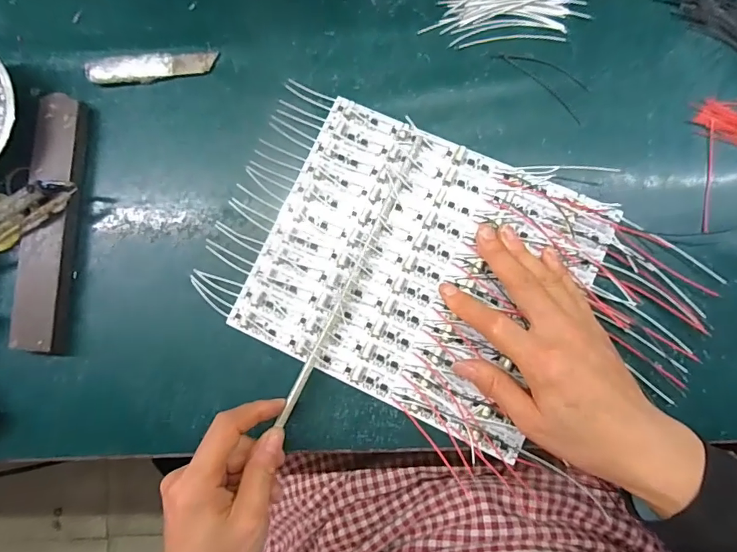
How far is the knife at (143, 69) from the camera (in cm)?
37.3
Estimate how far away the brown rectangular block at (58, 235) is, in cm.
35.7
